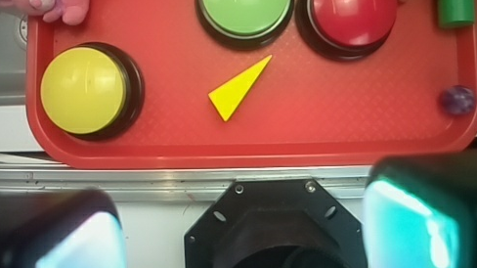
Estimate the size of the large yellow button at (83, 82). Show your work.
True size: about 7.0 cm
Opposite edges: (83, 47), (83, 134)
Apparent size = 134 - 47 = 87 px
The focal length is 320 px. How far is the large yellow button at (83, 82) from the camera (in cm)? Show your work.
Distance = focal length * true size / apparent size = 320 * 7.0 / 87 = 25.7 cm
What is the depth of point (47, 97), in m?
0.255
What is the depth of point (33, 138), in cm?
28.4
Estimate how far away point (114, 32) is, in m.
0.287
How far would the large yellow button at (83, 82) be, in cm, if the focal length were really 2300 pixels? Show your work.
Distance = focal length * true size / apparent size = 2300 * 7.0 / 87 = 185.1 cm
